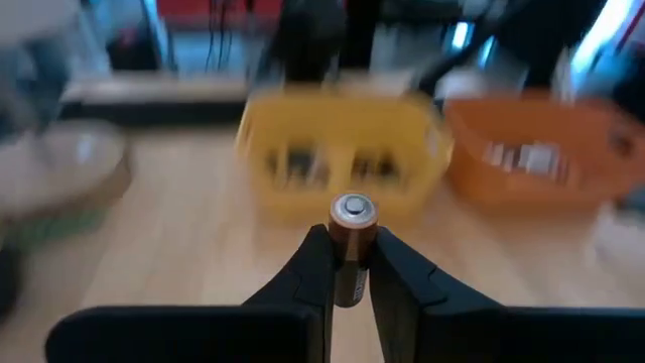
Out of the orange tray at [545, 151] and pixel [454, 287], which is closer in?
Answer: Pixel [454, 287]
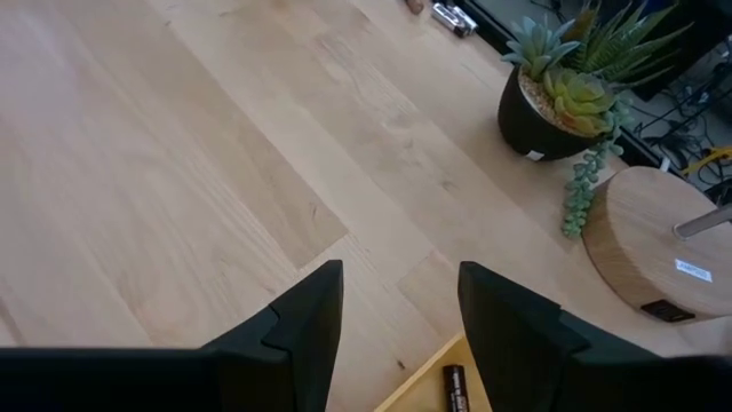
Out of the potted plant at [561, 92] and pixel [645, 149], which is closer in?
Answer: The potted plant at [561, 92]
